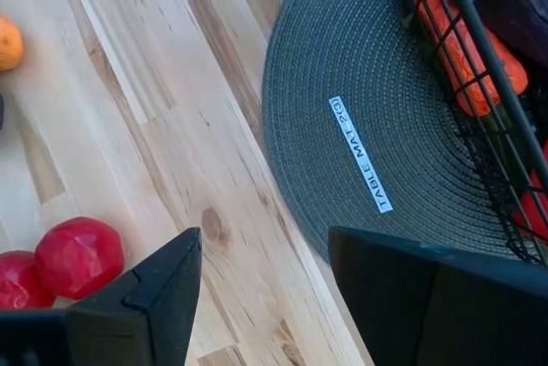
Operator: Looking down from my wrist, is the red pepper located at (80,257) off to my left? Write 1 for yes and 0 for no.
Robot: 1
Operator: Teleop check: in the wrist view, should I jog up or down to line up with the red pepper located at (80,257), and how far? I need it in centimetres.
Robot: Jog 8.6 centimetres down.
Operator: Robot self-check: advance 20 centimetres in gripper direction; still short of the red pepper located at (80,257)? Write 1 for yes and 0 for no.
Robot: 0
